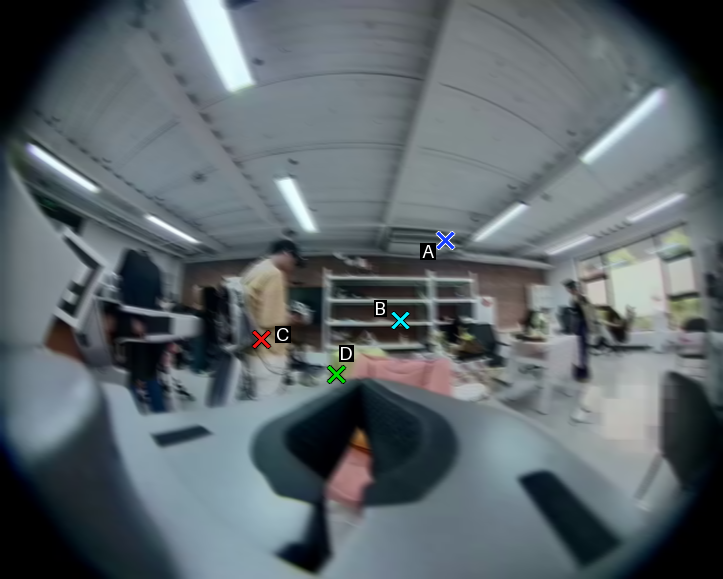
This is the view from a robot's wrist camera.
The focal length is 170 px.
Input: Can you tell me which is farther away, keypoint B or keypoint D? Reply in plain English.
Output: Out of keypoint B and keypoint D, the one further from the camera is keypoint B.
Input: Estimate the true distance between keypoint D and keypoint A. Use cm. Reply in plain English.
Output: The real-world distance between keypoint D and keypoint A is approximately 312 cm.
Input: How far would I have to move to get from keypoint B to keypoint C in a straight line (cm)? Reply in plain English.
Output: Keypoint B and keypoint C sit about 296 cm from each other.
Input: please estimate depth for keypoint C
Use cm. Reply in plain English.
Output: Judging by eye, keypoint C is 90 cm from the camera.
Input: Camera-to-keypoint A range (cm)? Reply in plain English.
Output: Keypoint A has a depth from the camera of 320 cm.
